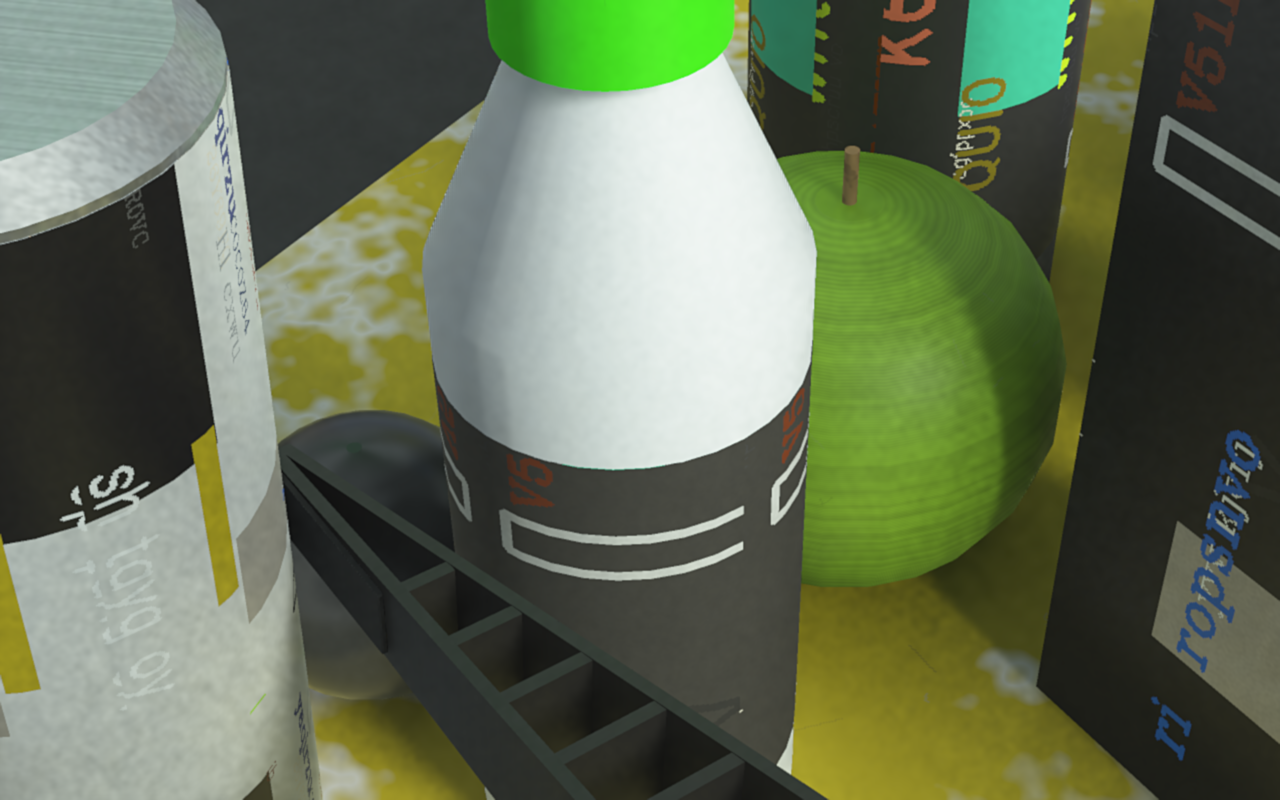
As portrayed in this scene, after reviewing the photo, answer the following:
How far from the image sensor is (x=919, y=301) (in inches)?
12.29

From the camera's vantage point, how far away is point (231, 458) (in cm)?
19.0

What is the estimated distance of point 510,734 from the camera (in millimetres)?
190

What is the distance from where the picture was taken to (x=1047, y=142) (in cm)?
38.6

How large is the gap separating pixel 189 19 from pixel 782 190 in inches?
3.68

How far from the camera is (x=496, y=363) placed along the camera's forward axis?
24.3 centimetres

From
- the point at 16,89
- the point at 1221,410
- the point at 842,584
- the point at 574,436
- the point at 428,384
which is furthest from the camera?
the point at 428,384

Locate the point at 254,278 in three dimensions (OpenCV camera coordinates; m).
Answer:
(-0.038, -0.012, 0.193)

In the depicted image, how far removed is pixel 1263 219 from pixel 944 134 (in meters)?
0.130

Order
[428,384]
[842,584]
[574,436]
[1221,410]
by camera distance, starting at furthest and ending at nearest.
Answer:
[428,384], [842,584], [1221,410], [574,436]

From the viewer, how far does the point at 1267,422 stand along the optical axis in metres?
0.262

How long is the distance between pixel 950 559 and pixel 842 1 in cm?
10.6

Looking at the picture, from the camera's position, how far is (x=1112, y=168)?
458mm

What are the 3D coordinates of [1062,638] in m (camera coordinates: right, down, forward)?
(0.071, 0.040, 0.325)

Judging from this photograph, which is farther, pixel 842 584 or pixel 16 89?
pixel 842 584

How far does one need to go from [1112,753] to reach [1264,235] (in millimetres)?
111

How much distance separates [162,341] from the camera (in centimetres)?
17.3

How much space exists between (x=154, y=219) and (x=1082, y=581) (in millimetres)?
191

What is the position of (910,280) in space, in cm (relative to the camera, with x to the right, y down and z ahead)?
(4.4, -1.9, 31.3)

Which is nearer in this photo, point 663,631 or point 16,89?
point 16,89

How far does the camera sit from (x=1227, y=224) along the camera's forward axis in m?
0.254

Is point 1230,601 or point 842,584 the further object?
point 842,584

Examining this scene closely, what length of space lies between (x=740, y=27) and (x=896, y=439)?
0.227 meters
